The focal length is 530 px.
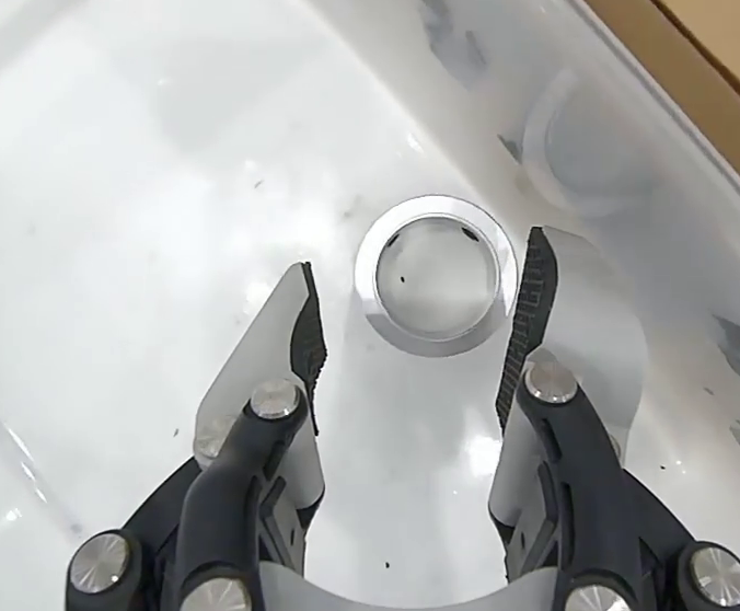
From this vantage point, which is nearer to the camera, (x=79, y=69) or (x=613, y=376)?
(x=613, y=376)

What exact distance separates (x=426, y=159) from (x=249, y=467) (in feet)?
0.401

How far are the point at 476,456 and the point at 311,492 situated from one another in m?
0.095

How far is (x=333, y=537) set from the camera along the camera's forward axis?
18.0 cm

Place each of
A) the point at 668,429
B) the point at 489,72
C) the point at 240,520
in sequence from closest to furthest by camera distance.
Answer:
the point at 240,520, the point at 489,72, the point at 668,429

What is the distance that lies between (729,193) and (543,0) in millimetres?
43

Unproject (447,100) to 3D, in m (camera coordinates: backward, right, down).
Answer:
(-0.153, 0.020, -0.060)

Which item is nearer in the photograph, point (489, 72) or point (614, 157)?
point (614, 157)

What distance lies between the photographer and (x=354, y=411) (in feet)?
0.584

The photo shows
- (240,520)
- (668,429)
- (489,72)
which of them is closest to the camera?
(240,520)

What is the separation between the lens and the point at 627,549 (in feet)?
0.210

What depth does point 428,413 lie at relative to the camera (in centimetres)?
17.6

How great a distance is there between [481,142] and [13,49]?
16.2cm

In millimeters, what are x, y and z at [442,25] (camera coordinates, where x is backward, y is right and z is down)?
(-117, 15, -64)

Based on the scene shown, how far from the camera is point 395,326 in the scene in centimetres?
17.2

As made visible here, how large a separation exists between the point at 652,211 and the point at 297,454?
0.078 m

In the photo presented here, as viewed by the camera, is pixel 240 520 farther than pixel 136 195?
No

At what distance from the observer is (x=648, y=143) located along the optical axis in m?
0.083

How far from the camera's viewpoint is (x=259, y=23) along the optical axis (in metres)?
0.178

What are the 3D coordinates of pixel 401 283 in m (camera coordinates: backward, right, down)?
(-0.175, 0.007, -0.006)

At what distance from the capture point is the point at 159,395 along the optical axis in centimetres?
18.4

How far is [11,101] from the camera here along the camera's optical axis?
0.610 ft

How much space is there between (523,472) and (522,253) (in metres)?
0.100
